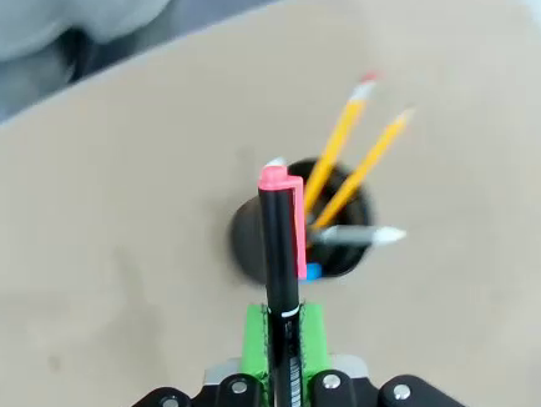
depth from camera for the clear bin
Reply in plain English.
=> No clear bin in view, so I can't say.
